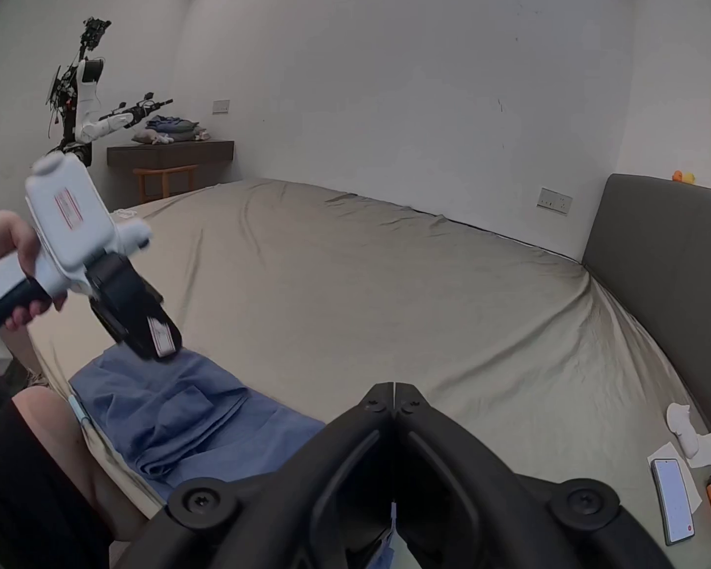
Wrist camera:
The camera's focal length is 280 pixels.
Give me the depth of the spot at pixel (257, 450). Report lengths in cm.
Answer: 25.7 cm
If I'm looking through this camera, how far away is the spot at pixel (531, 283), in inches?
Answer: 30.1 in
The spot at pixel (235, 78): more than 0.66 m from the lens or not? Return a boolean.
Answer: true
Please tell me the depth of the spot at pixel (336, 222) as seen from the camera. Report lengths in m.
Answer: 1.019 m
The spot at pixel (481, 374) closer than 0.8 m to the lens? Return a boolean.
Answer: true
